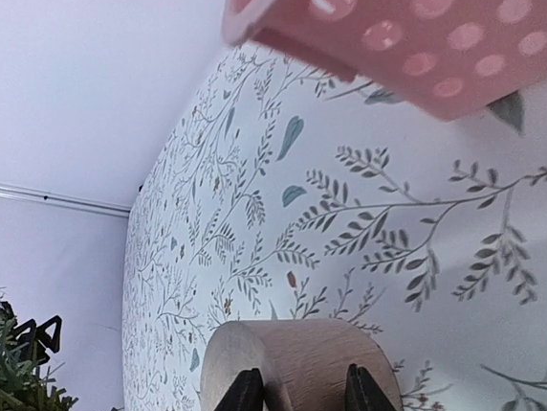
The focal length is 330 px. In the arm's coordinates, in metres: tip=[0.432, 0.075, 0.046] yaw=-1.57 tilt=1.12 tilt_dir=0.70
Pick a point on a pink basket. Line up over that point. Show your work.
Pink basket: at (454, 49)
Going straight down, the gripper lands at: (302, 382)
Error right in the image ≈ 0.067 m
Error up in the image ≈ 0.081 m
Image right, in the arm's axes = (cos(yaw), sin(yaw)) = (cos(-1.57), sin(-1.57)) = (0.001, -1.000)
Image up, in the arm's axes = (-sin(yaw), cos(yaw)) = (1.000, 0.001)
Move = error right * image right + error up * image up = 0.067 * (0.001, -1.000) + 0.081 * (1.000, 0.001) = (0.081, -0.067) m
New position = tip + move = (0.432, 0.075) + (0.081, -0.067) = (0.513, 0.008) m
Length of the move = sqrt(0.081^2 + (-0.067)^2) = 0.105 m
Lined up to begin with (within 0.02 m)? 0.105 >= 0.02, so no
